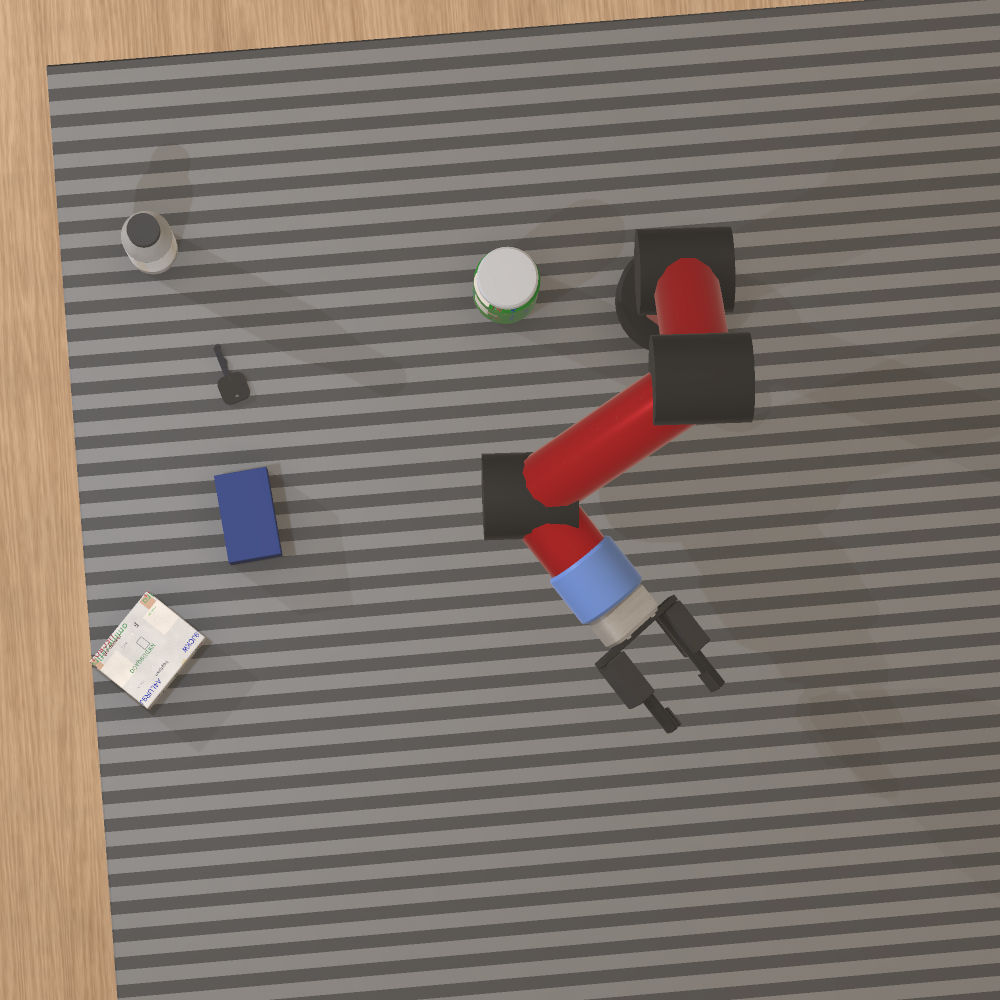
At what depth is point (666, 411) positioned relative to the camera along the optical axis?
2776 millimetres

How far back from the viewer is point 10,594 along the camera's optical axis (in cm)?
376.7

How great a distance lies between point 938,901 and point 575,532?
0.517 metres

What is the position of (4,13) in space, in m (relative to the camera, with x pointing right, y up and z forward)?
(-0.575, 0.564, 3.824)

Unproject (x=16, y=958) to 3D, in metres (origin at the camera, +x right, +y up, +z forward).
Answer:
(-0.547, -0.519, 3.732)

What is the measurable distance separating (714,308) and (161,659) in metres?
0.626

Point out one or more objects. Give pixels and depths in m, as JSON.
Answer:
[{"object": "key", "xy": [230, 382], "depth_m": 3.107}, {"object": "jar", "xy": [506, 285], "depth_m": 3.026}]

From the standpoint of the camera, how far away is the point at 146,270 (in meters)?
3.096

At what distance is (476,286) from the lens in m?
3.044

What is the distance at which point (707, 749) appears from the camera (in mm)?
3092

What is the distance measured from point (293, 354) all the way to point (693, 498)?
40.1cm

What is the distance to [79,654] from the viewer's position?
12.345ft

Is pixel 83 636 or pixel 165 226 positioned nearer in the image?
pixel 165 226

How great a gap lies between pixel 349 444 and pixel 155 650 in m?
0.266

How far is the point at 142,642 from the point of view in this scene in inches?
120.44

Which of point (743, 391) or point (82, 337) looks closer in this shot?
point (743, 391)

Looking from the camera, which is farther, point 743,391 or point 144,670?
point 144,670

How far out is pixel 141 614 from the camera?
3061 mm
